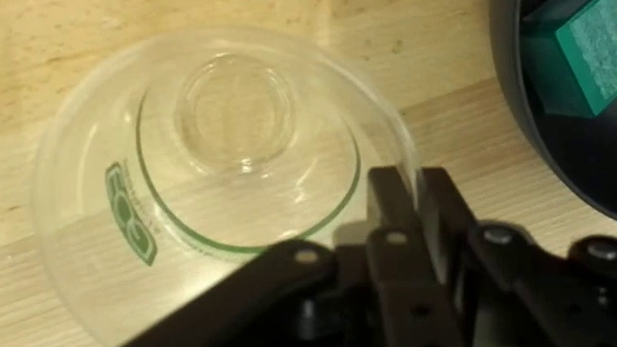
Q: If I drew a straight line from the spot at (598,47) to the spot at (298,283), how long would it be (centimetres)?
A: 17.9
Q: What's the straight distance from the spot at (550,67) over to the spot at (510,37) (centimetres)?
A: 5.4
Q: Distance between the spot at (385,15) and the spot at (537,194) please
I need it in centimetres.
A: 11.3
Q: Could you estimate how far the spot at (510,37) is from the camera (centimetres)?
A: 19.5
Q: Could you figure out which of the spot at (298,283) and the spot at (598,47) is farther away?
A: spot at (598,47)
